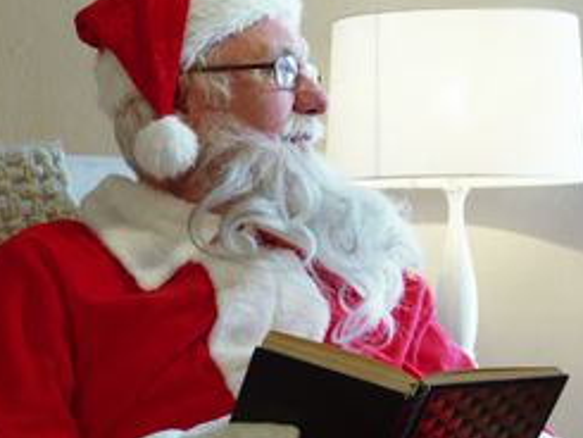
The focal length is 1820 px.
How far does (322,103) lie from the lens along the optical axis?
1.88 m

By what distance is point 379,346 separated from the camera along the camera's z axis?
183 centimetres

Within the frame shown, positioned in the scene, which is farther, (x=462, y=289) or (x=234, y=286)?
(x=462, y=289)

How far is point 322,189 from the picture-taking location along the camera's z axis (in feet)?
5.98

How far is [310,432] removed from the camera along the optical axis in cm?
137

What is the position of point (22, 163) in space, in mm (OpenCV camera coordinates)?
(-289, -60, 1956)

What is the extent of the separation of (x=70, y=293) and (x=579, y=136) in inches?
41.1

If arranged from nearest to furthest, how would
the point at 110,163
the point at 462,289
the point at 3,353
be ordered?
the point at 3,353, the point at 110,163, the point at 462,289

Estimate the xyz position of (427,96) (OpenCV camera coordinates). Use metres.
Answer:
(0.18, -0.17, 2.49)

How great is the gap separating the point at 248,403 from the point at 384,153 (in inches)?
45.1

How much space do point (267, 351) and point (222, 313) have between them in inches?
15.1

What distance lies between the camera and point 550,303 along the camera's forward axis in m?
2.83

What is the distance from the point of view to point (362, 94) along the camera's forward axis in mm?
2535

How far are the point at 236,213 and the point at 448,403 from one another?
47 cm

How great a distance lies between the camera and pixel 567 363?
2830mm

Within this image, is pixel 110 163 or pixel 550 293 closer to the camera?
pixel 110 163

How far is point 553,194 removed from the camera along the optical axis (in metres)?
2.84

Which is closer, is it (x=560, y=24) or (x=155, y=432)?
(x=155, y=432)

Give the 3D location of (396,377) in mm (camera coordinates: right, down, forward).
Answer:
(75, 113, 1303)

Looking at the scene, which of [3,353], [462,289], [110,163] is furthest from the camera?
[462,289]

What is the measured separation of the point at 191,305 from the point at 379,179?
813 mm

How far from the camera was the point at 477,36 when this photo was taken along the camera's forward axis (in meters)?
2.50

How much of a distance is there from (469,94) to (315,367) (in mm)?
1223
